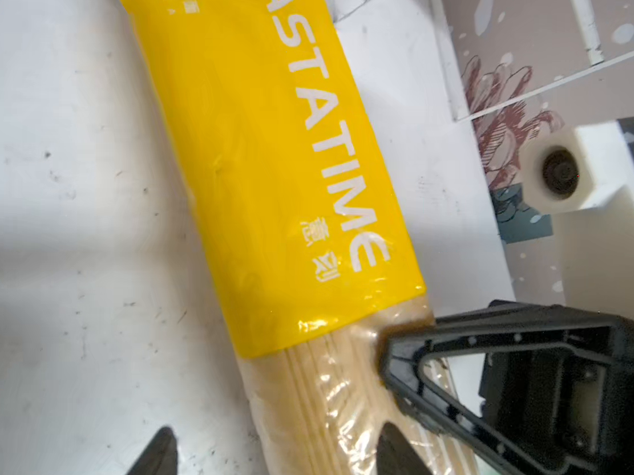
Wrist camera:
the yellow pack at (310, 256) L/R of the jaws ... Right
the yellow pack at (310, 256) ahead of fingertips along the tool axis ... 0.06 m
